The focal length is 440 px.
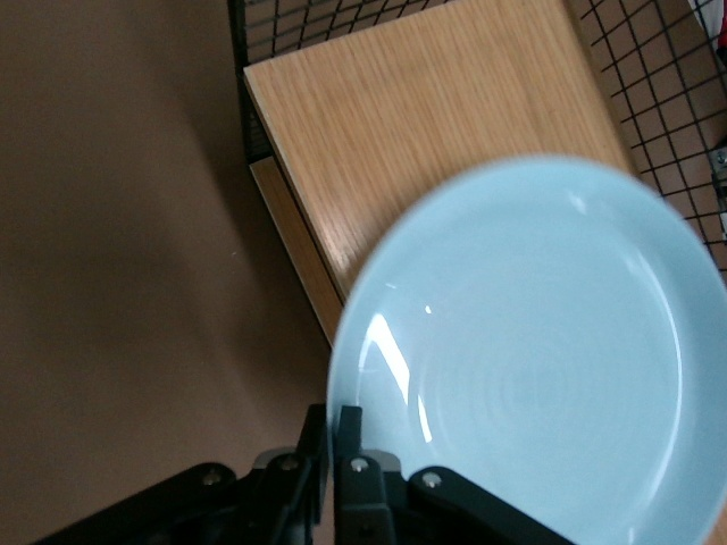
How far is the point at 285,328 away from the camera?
323 mm

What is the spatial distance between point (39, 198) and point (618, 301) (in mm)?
343

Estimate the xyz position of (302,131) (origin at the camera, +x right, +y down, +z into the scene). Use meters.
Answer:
(-0.025, -0.057, 0.173)

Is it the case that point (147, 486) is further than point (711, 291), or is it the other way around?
point (147, 486)

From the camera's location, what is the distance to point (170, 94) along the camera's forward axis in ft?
1.01

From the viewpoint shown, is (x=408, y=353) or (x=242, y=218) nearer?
(x=408, y=353)

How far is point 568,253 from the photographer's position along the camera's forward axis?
0.17m

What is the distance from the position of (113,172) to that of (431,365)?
26.0 centimetres

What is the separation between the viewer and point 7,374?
0.919 ft

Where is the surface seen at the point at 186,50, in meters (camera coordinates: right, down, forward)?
(-0.129, -0.161, 0.313)

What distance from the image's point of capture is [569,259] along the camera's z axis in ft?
0.57

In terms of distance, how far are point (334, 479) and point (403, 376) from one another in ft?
0.18

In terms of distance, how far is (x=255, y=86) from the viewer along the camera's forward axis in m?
0.17

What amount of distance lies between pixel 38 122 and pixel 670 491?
409 millimetres

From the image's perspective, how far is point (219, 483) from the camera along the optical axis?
109 millimetres

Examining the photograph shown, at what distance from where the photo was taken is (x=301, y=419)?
12.77 inches

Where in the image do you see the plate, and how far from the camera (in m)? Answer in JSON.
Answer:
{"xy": [534, 352], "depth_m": 0.173}

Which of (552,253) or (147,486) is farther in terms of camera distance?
(147,486)
